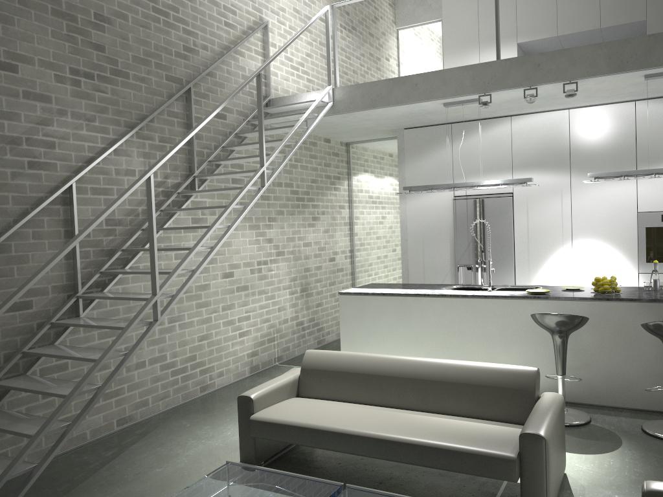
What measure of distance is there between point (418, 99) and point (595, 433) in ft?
12.0

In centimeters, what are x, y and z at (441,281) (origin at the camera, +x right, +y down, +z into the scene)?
(147, 45, 771)

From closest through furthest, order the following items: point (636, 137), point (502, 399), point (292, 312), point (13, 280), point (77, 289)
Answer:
point (502, 399), point (13, 280), point (77, 289), point (636, 137), point (292, 312)

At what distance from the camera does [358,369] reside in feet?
14.2

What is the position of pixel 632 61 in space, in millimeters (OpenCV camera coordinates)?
(2721, -1696, 5195)

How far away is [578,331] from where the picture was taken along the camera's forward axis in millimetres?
5161

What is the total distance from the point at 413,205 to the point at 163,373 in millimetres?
4016

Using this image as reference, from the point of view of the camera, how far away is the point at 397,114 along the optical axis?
6822mm

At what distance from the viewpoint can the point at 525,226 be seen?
23.5 feet

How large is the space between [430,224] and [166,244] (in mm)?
3666

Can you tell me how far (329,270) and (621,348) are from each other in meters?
4.30

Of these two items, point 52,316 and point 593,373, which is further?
point 593,373

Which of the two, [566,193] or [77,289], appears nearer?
[77,289]

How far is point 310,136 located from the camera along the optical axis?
8.00 meters

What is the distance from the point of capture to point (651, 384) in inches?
193

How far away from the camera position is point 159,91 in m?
5.50

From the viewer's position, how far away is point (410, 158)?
25.7 feet

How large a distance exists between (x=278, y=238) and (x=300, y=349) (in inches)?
60.9

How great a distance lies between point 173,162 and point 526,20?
20.8 feet

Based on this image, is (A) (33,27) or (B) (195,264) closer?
(A) (33,27)

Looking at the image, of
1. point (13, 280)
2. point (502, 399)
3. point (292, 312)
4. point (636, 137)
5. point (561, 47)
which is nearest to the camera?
point (502, 399)

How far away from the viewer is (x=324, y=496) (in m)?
3.08

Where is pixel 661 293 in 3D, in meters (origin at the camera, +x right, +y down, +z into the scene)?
(2.97, 0.41, 5.17)
